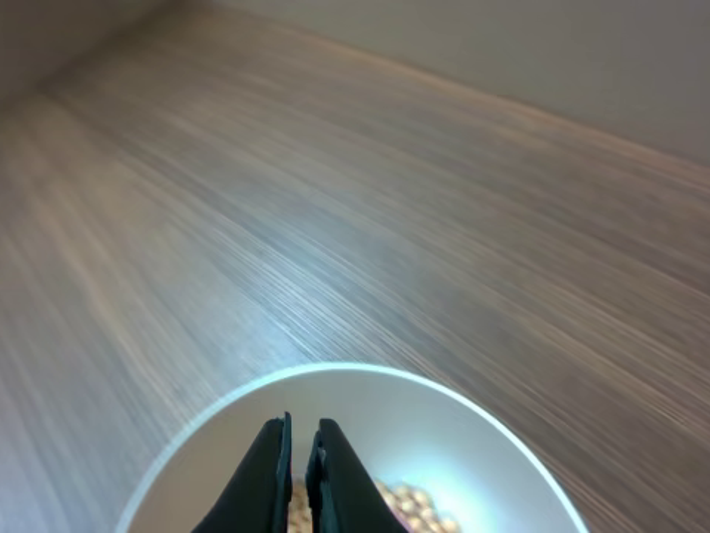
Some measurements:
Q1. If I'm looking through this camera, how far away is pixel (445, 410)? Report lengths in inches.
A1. 7.3 inches.

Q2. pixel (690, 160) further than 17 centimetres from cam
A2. Yes.

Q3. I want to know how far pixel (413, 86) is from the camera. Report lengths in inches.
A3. 18.4 inches.

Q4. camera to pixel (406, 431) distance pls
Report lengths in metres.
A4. 0.203 metres.

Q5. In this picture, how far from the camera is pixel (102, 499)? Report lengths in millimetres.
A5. 286 millimetres.

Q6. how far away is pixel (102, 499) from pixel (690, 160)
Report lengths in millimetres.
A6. 451 millimetres.

